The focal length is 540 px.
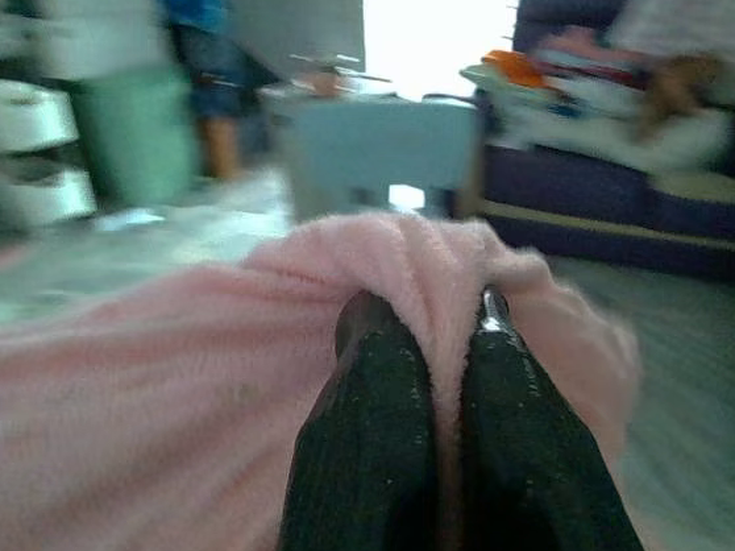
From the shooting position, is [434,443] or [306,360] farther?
[306,360]

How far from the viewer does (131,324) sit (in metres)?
0.121

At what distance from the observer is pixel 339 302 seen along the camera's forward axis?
10.6 centimetres

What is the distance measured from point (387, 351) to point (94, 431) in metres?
0.068

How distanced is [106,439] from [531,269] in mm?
89

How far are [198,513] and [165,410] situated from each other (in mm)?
23

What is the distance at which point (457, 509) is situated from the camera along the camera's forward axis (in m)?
0.065

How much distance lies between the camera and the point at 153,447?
0.099 meters

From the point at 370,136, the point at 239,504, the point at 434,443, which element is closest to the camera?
the point at 434,443

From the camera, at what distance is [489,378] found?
65mm

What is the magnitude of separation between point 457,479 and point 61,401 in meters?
0.085

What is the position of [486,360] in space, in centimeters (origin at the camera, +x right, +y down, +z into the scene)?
(1.5, 1.1, 6.8)

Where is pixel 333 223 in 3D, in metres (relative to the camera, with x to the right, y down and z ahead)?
(-0.007, -0.010, 0.107)

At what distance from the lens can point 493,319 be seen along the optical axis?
0.246ft

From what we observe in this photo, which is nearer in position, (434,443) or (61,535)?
(434,443)

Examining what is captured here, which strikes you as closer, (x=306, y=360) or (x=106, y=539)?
(x=106, y=539)

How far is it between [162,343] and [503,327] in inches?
2.96

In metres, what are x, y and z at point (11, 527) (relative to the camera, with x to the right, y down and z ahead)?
(-0.059, 0.042, 0.092)

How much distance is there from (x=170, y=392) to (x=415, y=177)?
0.976 metres

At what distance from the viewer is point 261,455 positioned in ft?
0.312

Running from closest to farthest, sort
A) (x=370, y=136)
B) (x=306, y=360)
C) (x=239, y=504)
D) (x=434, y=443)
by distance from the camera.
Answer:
(x=434, y=443) < (x=239, y=504) < (x=306, y=360) < (x=370, y=136)

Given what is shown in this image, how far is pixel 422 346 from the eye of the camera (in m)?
0.072

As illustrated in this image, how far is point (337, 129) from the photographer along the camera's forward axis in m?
1.001
